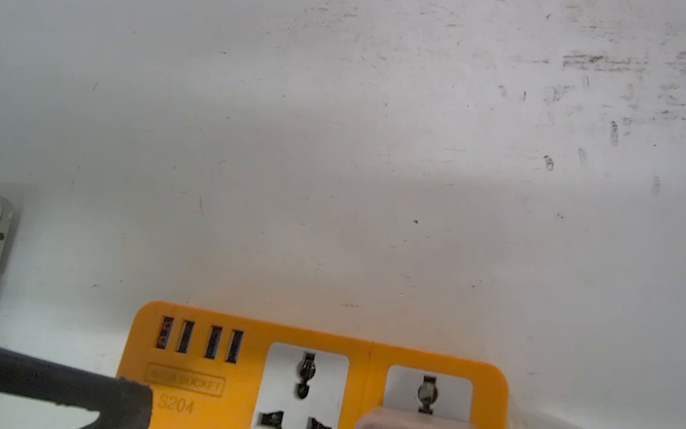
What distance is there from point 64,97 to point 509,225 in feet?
0.882

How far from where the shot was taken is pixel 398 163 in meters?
0.226

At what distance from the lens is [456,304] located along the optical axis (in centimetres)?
19.5

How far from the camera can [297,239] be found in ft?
0.714

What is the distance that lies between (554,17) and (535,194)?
10.9 centimetres

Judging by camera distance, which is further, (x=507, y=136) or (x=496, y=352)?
(x=507, y=136)

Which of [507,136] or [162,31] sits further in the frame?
[162,31]

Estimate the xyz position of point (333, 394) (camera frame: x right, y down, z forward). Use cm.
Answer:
(-0.3, 6.7, 15.9)

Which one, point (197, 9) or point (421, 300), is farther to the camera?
point (197, 9)

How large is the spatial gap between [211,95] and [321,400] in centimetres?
17.9

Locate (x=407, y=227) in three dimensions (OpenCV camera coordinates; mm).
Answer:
(35, 7, 212)

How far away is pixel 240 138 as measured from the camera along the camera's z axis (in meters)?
0.244

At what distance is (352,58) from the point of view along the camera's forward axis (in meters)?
0.255

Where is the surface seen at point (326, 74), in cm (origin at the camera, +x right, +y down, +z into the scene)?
(-0.8, -7.6, 25.3)

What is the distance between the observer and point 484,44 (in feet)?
0.808

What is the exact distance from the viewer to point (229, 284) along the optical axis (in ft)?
0.700

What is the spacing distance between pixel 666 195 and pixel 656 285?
0.046m

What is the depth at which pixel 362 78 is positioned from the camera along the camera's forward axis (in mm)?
248

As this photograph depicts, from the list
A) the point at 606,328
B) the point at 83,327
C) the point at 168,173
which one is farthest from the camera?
the point at 168,173

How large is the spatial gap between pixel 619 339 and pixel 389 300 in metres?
0.111

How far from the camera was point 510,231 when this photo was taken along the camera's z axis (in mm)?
204

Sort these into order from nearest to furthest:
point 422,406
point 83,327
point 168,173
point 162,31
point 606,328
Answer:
point 422,406, point 606,328, point 83,327, point 168,173, point 162,31

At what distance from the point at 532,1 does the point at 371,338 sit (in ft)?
0.693
